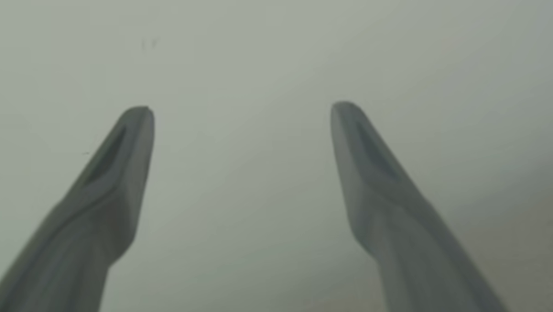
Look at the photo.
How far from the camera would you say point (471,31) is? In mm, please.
550 millimeters
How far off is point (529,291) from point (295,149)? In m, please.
0.276 meters
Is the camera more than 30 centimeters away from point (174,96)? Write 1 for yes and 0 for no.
1
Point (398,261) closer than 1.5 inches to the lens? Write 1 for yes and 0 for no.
0
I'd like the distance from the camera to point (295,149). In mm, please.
552 millimeters
